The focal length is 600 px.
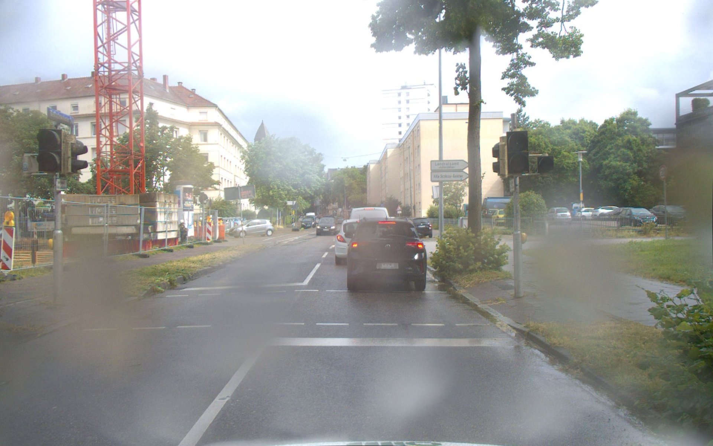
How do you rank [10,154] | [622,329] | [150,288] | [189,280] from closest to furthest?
1. [622,329]
2. [150,288]
3. [189,280]
4. [10,154]

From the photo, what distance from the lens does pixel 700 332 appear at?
3865mm

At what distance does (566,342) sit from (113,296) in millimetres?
9752

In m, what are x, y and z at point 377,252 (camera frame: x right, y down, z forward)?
(0.33, 0.69, 12.86)

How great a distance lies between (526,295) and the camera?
36.6ft

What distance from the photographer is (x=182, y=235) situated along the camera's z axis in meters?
37.9

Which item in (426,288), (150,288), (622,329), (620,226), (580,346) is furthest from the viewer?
(620,226)

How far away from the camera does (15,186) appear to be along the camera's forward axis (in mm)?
46669

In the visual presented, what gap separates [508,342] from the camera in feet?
25.1

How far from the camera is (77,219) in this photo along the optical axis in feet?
105

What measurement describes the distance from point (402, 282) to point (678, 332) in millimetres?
8668

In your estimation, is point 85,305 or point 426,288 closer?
point 85,305

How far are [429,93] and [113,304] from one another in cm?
1313

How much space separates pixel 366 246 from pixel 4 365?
7.36 metres

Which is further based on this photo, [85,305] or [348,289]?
[348,289]

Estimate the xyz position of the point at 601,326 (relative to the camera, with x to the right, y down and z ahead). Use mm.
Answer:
(3041, 1289, 7614)

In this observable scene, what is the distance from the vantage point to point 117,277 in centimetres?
1511

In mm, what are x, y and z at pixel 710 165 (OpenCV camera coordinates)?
(14747, -2164, 25391)

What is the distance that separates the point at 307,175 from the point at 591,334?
65085mm

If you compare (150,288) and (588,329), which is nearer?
(588,329)

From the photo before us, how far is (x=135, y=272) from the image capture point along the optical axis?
16.3m

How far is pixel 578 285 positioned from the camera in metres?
12.0

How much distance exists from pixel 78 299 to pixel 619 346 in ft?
33.3
